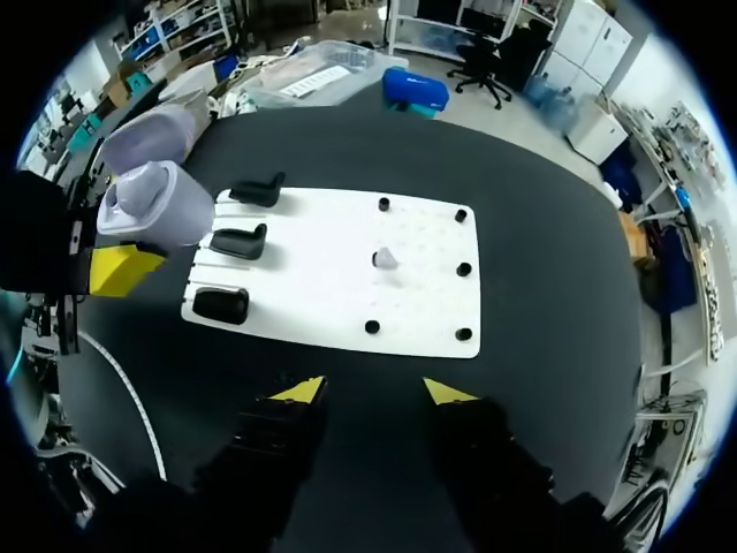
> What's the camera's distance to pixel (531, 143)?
About 141cm
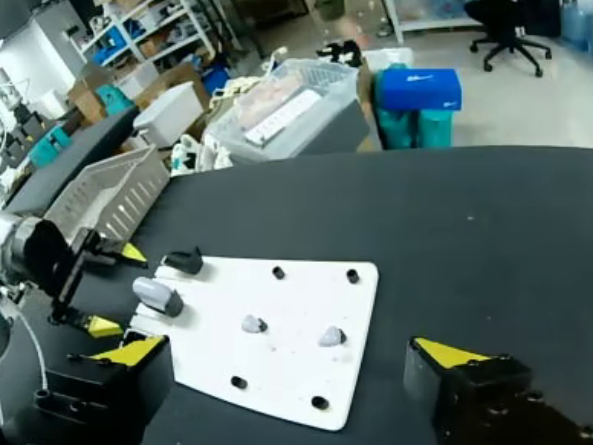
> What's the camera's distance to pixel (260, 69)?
About 335cm
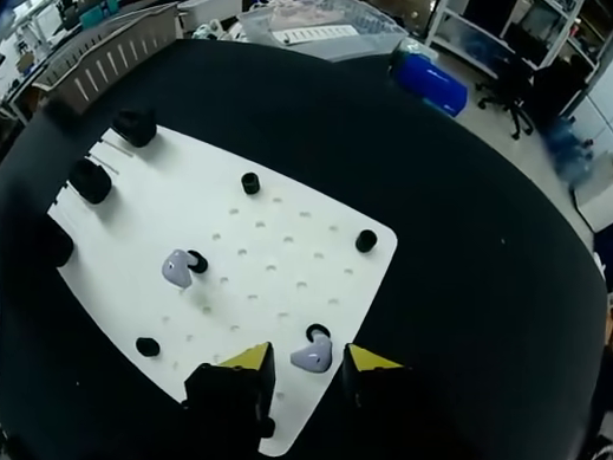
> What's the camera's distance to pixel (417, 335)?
About 13cm
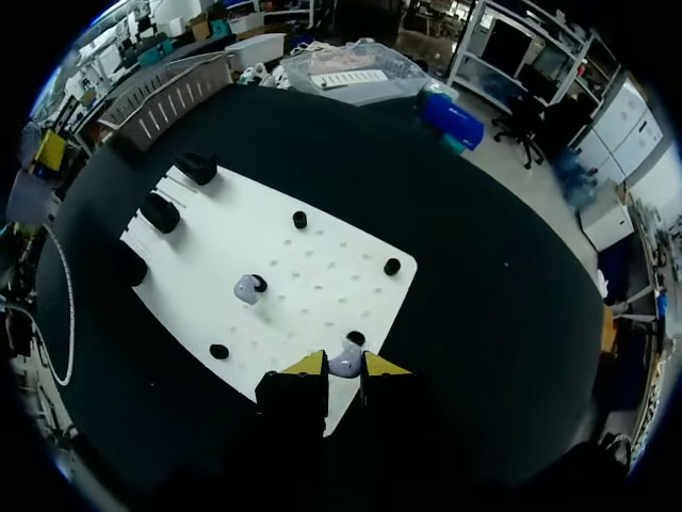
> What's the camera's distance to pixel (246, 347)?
About 14cm
